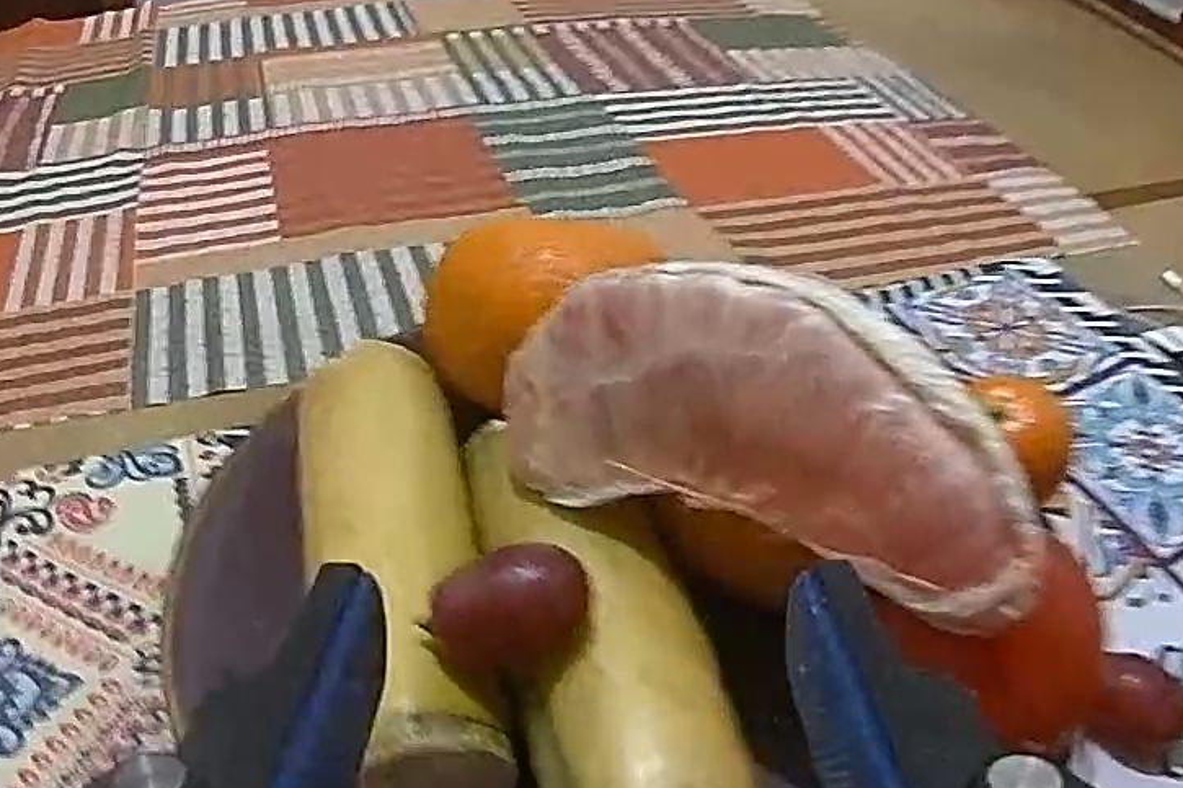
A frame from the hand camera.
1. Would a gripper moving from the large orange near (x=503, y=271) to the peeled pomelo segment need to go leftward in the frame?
no
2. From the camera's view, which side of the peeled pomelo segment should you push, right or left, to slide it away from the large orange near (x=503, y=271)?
left
